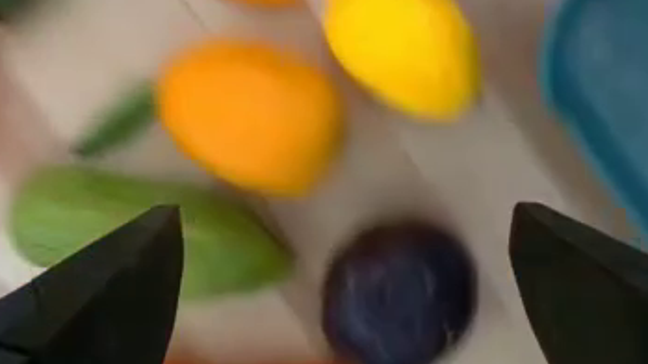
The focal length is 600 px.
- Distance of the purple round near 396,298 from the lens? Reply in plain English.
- 0.228 m, roughly.
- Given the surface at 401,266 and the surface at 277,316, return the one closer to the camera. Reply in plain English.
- The nearer one is the surface at 401,266.
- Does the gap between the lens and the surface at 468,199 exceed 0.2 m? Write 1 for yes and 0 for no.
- 1
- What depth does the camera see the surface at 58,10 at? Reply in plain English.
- The surface at 58,10 sits about 0.264 m away.
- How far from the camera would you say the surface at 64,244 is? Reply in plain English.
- Its depth is about 0.252 m.
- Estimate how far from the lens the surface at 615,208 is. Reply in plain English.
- 0.254 m or so.
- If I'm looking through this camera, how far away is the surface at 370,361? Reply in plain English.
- 0.232 m, roughly.
